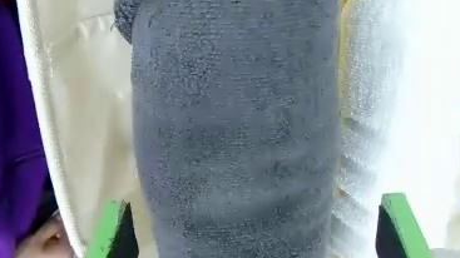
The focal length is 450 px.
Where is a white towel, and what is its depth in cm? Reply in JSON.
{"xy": [421, 65], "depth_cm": 16.7}
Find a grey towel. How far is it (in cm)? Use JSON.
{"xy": [232, 103], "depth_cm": 13.5}
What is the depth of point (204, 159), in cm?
14.1
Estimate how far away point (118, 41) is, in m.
0.275
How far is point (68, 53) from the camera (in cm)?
23.9
